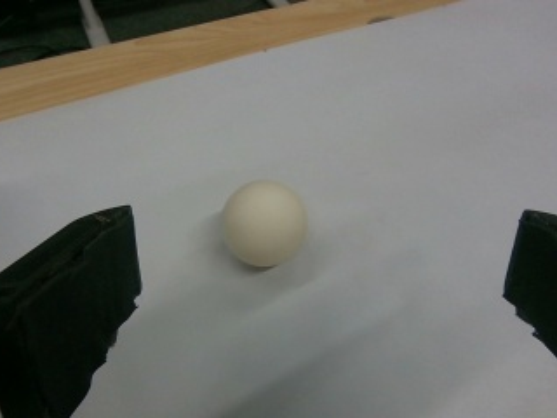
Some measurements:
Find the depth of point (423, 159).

235 mm.

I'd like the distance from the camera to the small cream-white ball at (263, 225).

162 mm.

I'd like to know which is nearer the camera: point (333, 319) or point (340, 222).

Point (333, 319).

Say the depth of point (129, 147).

232 mm.

